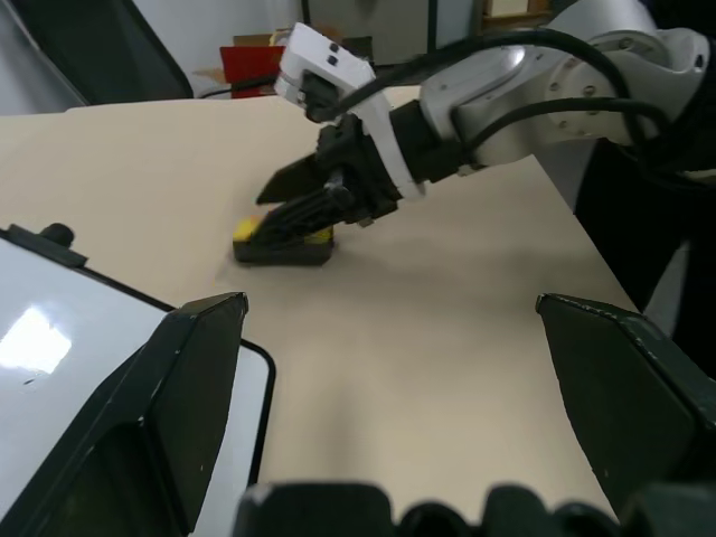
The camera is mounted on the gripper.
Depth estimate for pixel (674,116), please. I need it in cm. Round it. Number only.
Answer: 22
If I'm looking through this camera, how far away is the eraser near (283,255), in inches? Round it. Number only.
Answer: 12
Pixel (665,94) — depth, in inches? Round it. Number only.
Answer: 9
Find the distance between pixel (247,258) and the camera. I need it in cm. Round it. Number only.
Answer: 32
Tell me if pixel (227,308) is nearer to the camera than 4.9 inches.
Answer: Yes.
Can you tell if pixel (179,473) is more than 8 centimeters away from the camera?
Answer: No.
